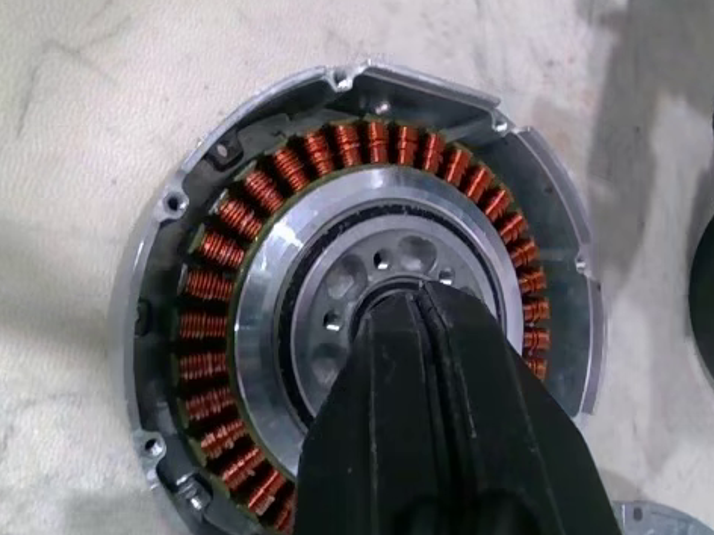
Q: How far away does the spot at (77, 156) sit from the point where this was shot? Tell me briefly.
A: The estimated depth of the spot at (77, 156) from the camera is 0.107 m.
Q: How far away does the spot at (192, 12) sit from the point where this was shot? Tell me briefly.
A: The estimated depth of the spot at (192, 12) from the camera is 0.118 m.
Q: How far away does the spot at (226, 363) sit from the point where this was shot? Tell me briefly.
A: The estimated depth of the spot at (226, 363) from the camera is 0.102 m.
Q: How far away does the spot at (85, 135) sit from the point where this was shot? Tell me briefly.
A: The estimated depth of the spot at (85, 135) from the camera is 0.108 m.
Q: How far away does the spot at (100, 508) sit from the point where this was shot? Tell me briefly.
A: The estimated depth of the spot at (100, 508) from the camera is 0.107 m.
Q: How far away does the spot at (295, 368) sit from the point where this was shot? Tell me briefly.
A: The estimated depth of the spot at (295, 368) from the camera is 0.105 m.
